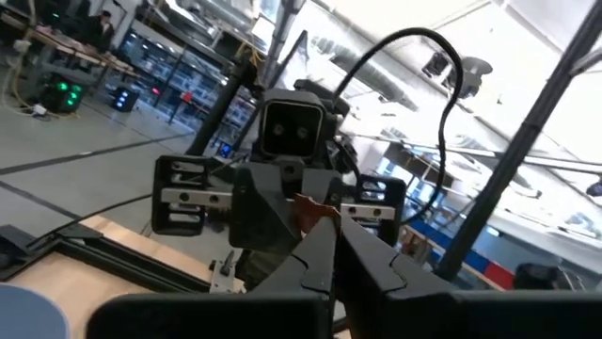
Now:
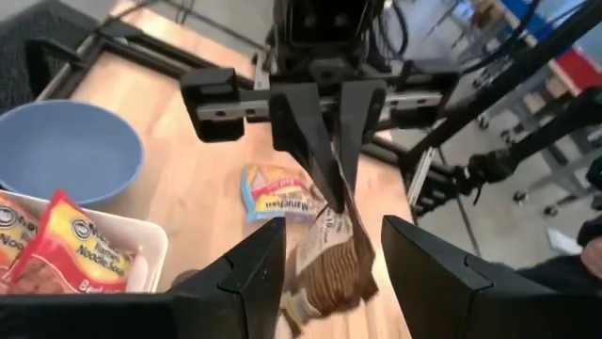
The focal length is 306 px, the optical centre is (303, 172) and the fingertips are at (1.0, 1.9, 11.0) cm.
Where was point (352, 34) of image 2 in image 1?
[312, 150]
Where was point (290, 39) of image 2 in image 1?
[261, 147]
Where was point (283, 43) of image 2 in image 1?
[256, 152]
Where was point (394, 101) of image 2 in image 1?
[352, 207]
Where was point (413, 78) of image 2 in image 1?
[367, 195]
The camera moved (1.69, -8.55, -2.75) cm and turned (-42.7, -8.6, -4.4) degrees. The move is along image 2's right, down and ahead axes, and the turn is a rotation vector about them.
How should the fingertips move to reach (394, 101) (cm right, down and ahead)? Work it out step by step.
In image 1: (352, 207)
Lens distortion: small
Without the rotation = (352, 207) rotated by (42.7, 8.6, 4.4) degrees = (427, -49)
Parallax in y = -49 - 101 = -150 px
Pixels from centre = -49 - 172 = -221 px
Depth = (focal length × move down - pixels from centre × move ahead) / parallax = (306 × (-8.55) - (-221) × (-2.75)) / (-150) = (-2616.3 - 607.75) / (-150) = -3224.05 / (-150) = 21.5 cm
Right of the camera = (x - centre x) × depth / focal length = (394 - 303) × 21.5 / 306 = 6.4 cm
Down from the camera = (y - centre y) × depth / focal length = (101 - 172) × 21.5 / 306 = -5.0 cm
From the fingertips = (right, down, depth) - fingertips = (6.4, -5.0, 21.5) - (1.0, 1.9, 11.0) = (5.4, -6.9, 10.5) cm
Is that point where the fingertips would close? no
